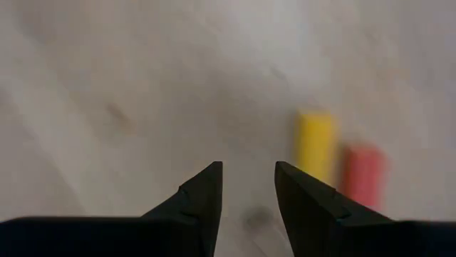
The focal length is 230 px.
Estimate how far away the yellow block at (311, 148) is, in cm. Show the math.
Physical size ≈ 3.5 cm
Endpoints: (293, 148), (338, 148)
Apparent size = 338 - 293 = 45 px
Depth = focal length · physical size / apparent size = 230 · 3.5 / 45 = 17.9 cm
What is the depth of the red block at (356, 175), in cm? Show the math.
Physical size ≈ 3.4 cm
Endpoints: (341, 173), (383, 179)
Apparent size = √((383 - 341)² + (179 - 173)²) = 42 px
Depth = focal length · physical size / apparent size = 230 · 3.4 / 42 = 18.6 cm
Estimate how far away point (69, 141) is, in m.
0.19
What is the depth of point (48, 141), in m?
0.19
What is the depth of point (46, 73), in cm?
17.9
